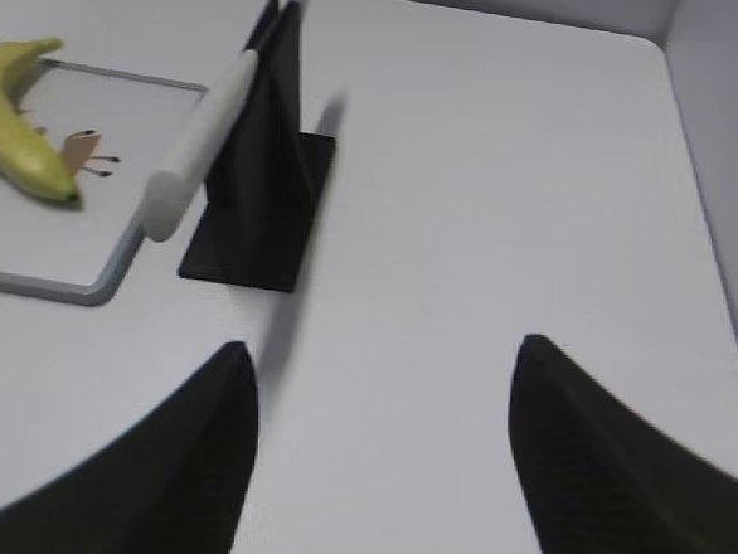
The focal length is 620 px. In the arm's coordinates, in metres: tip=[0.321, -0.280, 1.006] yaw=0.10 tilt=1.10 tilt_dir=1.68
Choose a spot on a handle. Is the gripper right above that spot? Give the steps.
Handle: pixel (197, 145)
Spot straight below the gripper: below the picture
Error right in the picture: about -0.085 m
Error up in the picture: about 0.162 m
Picture right, in the arm's axes = (cos(yaw), sin(yaw)) = (cos(0.10), sin(0.10)) = (0.995, 0.100)
Picture up, in the arm's axes = (-sin(yaw), cos(yaw)) = (-0.100, 0.995)
Move = error right * picture right + error up * picture up = -0.085 * (0.995, 0.100) + 0.162 * (-0.100, 0.995) = (-0.101, 0.153) m
New position = tip + move = (0.321, -0.280) + (-0.101, 0.153) = (0.220, -0.127) m
Length of the move = sqrt((-0.101)^2 + 0.153^2) = 0.183 m
Lined up (within 0.02 m)? 0.183 >= 0.02, so no
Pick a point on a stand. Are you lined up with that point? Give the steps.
Stand: pixel (260, 207)
Spot straight below the gripper: below the picture
Error right in the picture: about -0.080 m
Error up in the picture: about 0.222 m
Picture right, in the arm's axes = (cos(yaw), sin(yaw)) = (cos(0.10), sin(0.10)) = (0.995, 0.100)
Picture up, in the arm's axes = (-sin(yaw), cos(yaw)) = (-0.100, 0.995)
Move = error right * picture right + error up * picture up = -0.080 * (0.995, 0.100) + 0.222 * (-0.100, 0.995) = (-0.102, 0.213) m
New position = tip + move = (0.321, -0.280) + (-0.102, 0.213) = (0.219, -0.067) m
Length of the move = sqrt((-0.102)^2 + 0.213^2) = 0.236 m
Lined up (within 0.02 m)? 0.236 >= 0.02, so no
